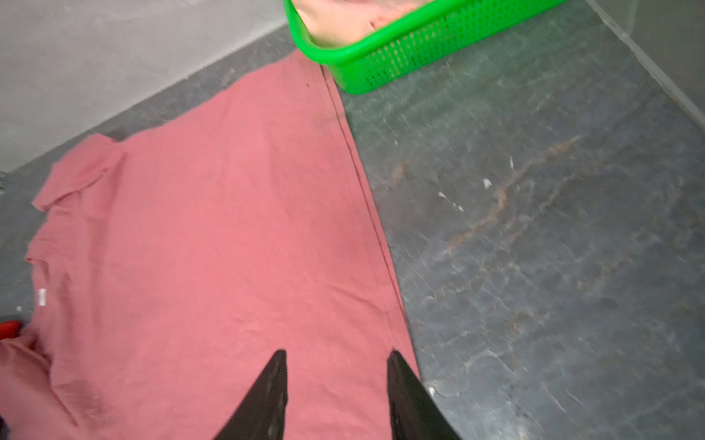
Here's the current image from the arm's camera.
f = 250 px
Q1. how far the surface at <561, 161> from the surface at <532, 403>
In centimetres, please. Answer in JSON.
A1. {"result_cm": 21.9}

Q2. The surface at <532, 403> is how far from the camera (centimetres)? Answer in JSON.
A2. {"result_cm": 21.1}

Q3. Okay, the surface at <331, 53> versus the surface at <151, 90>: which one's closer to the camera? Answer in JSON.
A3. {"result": "surface at <331, 53>"}

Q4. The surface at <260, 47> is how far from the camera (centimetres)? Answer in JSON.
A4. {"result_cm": 43.5}

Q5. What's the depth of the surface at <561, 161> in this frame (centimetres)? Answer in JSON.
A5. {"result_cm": 25.5}

